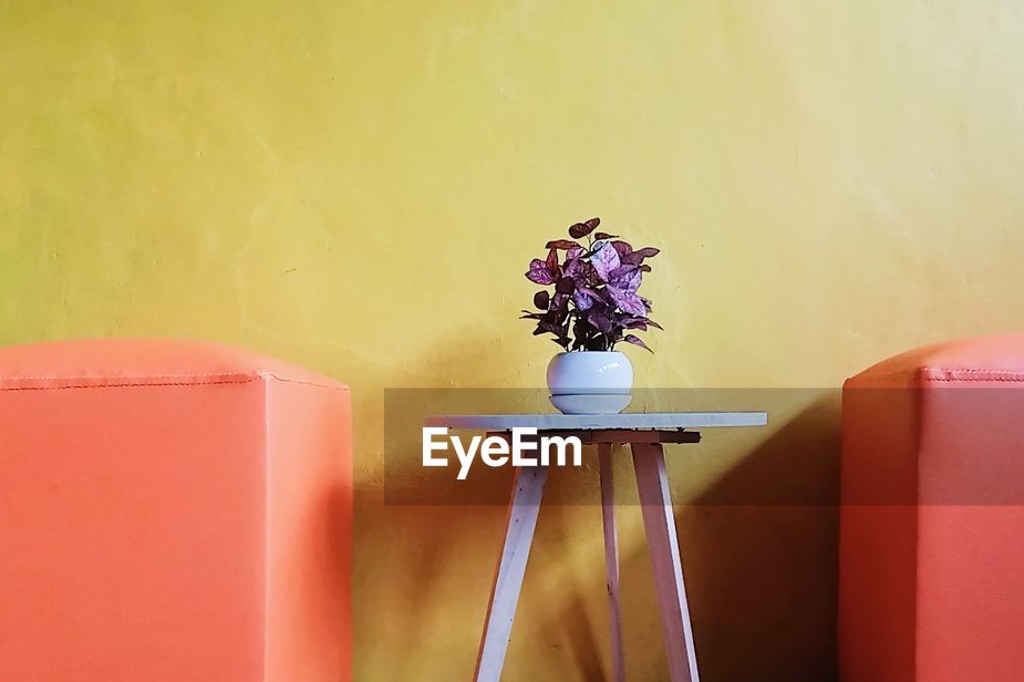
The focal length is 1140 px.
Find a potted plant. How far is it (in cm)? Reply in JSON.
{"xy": [591, 316], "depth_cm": 131.8}
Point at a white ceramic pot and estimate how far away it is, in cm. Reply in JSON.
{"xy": [590, 381], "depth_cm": 130.1}
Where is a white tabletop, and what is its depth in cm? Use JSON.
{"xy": [604, 421], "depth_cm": 119.1}
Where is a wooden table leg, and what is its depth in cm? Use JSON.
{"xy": [673, 609], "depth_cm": 123.3}
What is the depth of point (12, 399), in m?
1.130
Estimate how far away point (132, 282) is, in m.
1.513
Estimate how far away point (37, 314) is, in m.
1.514
